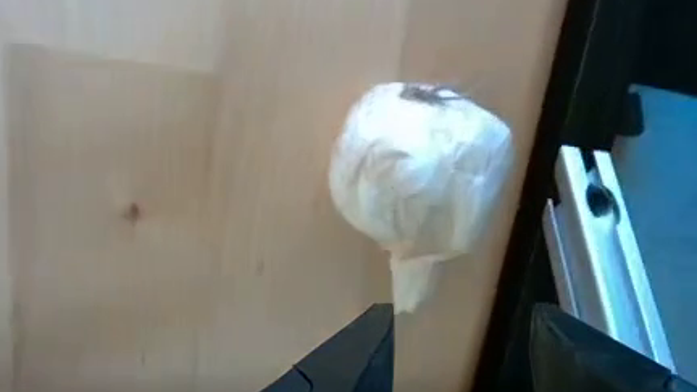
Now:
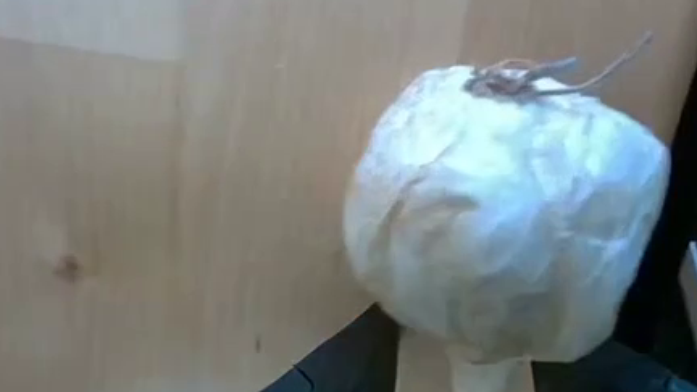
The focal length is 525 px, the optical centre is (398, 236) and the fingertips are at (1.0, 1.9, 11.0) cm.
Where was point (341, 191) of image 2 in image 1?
[320, 160]
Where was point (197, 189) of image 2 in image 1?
[224, 160]
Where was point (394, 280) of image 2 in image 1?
[361, 203]
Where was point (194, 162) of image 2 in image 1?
[223, 141]
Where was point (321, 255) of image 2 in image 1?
[306, 203]
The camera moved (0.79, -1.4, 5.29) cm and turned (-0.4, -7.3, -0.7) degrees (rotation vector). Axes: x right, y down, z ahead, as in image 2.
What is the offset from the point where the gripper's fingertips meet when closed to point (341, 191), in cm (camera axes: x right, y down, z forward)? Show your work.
Match in image 1: (320, 160)
Lens distortion: small
Corrected for the turn = (320, 160) rotated by (0.4, 7.3, 0.7) degrees = (388, 157)
Parallax in x = 388 − 341 = 47 px
Pixels from centre = 388 − 398 = -10 px
Depth = (focal length × move right − pixels from centre × move ahead) ÷ parallax = (525 × 0.79 − (-10) × 5.29) ÷ 47 = (414.75 − (-52.9)) ÷ 47 = 467.65 ÷ 47 = 9.9 cm
Right of the camera = (x − centre x) × depth ÷ focal length = (341 − 398) × 9.9 ÷ 525 = -1.1 cm
Down from the camera = (y − centre y) × depth ÷ focal length = (191 − 236) × 9.9 ÷ 525 = -0.8 cm
From the fingertips = (right, down, depth) − fingertips = (-1.1, -0.8, 9.9) − (1.0, 1.9, 11.0) = (-2.1, -2.7, -1.1) cm
Would the fingertips close on that exact spot? no
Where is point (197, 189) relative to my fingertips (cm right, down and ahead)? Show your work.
Match in image 1: (224, 160)
Lens distortion: small
Corrected for the turn = (224, 160) rotated by (0.4, 7.3, 0.7) degrees = (296, 157)
Parallax in x = 296 − 197 = 99 px
Pixels from centre = 296 − 398 = -102 px
Depth = (focal length × move right − pixels from centre × move ahead) ÷ parallax = (525 × 0.79 − (-102) × 5.29) ÷ 99 = (414.75 − (-539.58)) ÷ 99 = 954.33 ÷ 99 = 9.6 cm
Right of the camera = (x − centre x) × depth ÷ focal length = (197 − 398) × 9.6 ÷ 525 = -3.7 cm
Down from the camera = (y − centre y) × depth ÷ focal length = (189 − 236) × 9.6 ÷ 525 = -0.9 cm
From the fingertips = (right, down, depth) − fingertips = (-3.7, -0.9, 9.6) − (1.0, 1.9, 11.0) = (-4.7, -2.8, -1.4) cm
Would the fingertips close on that exact spot? no
